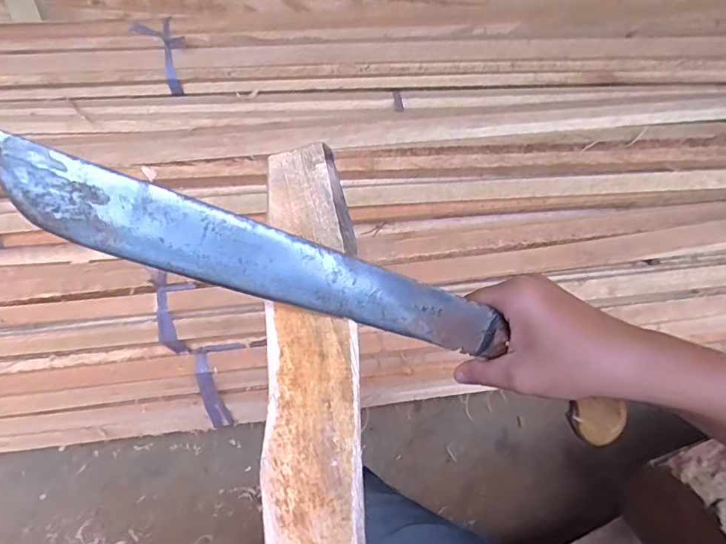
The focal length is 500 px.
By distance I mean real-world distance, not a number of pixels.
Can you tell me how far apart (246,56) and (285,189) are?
575 millimetres

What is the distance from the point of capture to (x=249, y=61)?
817 millimetres

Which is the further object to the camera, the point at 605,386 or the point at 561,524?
the point at 561,524

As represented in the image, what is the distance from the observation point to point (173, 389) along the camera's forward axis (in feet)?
2.587

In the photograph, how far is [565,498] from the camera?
0.853m

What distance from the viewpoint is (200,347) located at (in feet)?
2.580

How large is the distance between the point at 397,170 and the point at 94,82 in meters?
0.530

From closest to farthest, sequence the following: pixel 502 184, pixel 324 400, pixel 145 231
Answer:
pixel 145 231
pixel 324 400
pixel 502 184

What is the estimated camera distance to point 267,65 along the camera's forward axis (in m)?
0.820

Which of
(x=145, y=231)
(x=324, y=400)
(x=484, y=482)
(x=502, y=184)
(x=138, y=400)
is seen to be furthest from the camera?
(x=484, y=482)

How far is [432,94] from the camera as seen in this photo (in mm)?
839

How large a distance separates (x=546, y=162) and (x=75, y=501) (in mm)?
966

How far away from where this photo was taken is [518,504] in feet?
2.882

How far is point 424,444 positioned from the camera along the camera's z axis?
922 mm

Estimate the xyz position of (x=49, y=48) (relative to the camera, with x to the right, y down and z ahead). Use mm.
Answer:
(-507, -363, 823)

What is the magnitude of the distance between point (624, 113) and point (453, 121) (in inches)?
10.16

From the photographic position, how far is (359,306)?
312mm

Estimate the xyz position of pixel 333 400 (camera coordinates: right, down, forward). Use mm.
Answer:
(-18, 78, 304)

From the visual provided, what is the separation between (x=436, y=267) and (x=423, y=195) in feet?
0.368

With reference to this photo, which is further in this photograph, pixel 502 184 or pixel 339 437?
pixel 502 184

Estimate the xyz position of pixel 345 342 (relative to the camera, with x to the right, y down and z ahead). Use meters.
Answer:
(-0.010, 0.044, 0.313)

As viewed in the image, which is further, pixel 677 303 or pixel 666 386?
pixel 677 303

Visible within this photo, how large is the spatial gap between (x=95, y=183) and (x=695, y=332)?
849mm
